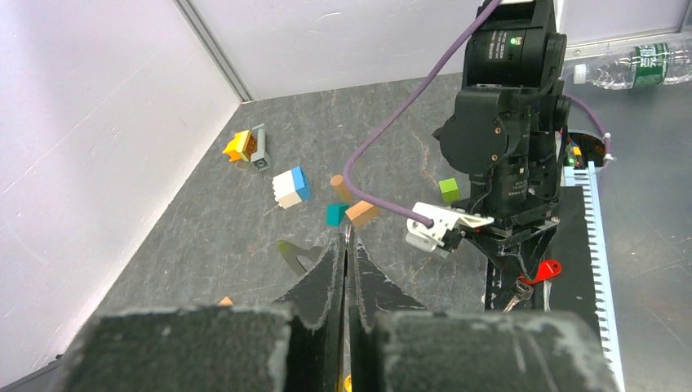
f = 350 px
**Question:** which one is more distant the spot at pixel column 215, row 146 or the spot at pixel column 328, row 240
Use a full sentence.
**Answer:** Measured from the camera, the farther of the spot at pixel column 215, row 146 and the spot at pixel column 328, row 240 is the spot at pixel column 215, row 146.

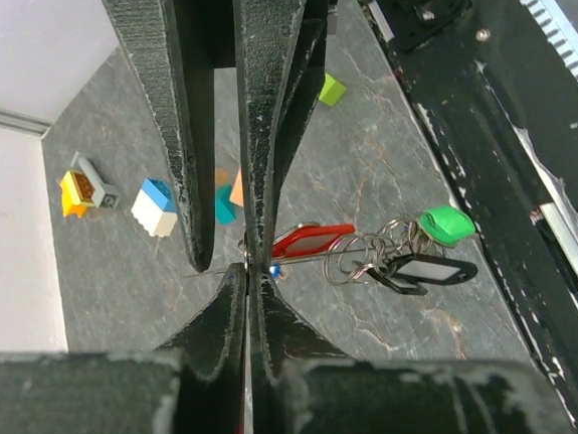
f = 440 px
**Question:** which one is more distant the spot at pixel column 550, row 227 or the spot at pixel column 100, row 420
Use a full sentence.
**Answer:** Measured from the camera, the farther of the spot at pixel column 550, row 227 and the spot at pixel column 100, row 420 is the spot at pixel column 550, row 227.

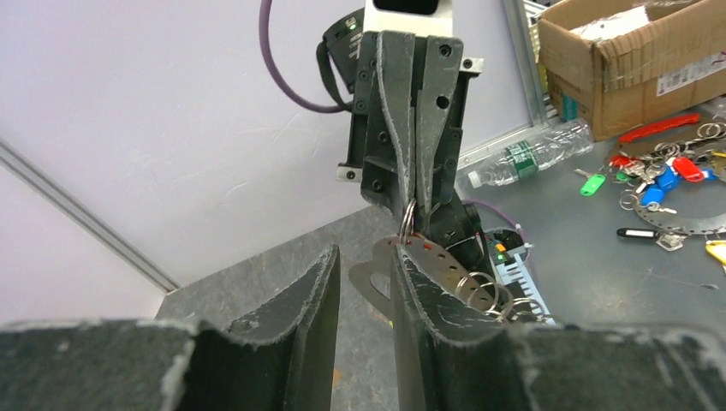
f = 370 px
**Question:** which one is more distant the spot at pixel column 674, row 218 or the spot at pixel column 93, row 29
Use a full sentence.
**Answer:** Measured from the camera, the farther of the spot at pixel column 674, row 218 and the spot at pixel column 93, row 29 is the spot at pixel column 93, row 29.

